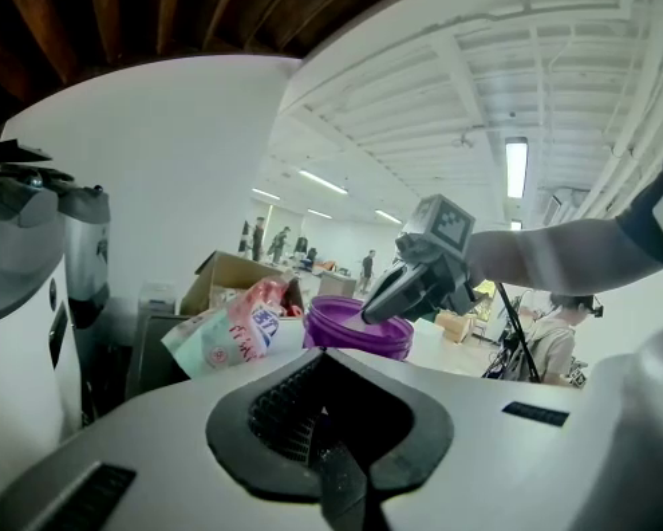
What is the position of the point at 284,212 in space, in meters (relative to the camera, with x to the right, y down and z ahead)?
(-1.106, -1.248, 4.600)

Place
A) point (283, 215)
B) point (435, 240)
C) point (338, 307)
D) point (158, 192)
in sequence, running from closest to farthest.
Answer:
point (435, 240)
point (338, 307)
point (158, 192)
point (283, 215)

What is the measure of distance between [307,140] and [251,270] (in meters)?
2.47

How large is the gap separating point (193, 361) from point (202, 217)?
1177 mm

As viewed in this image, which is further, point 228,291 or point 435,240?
point 228,291

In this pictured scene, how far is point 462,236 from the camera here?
0.767 ft

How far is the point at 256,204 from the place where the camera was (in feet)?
13.96

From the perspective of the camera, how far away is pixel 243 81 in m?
1.00

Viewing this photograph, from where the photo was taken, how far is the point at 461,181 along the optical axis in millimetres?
2771

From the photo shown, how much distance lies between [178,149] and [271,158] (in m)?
3.02

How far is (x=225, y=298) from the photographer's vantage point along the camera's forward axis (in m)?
0.91

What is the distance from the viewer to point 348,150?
260.6 cm

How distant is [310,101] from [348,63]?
94.5cm

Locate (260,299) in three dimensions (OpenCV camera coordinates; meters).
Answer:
(-0.132, 0.065, 0.366)

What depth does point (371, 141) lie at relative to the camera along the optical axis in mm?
2442

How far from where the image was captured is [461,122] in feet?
5.13

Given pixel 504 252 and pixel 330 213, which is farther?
pixel 330 213

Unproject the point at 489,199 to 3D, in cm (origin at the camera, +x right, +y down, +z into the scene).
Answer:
(274.6, -109.0, 292.1)

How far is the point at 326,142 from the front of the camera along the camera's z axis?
2464 millimetres

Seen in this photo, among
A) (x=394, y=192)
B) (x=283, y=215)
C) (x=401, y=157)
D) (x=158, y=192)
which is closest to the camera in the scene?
(x=158, y=192)

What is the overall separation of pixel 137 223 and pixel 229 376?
132.4cm

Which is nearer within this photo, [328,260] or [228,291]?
[228,291]

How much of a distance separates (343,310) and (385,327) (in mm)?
84
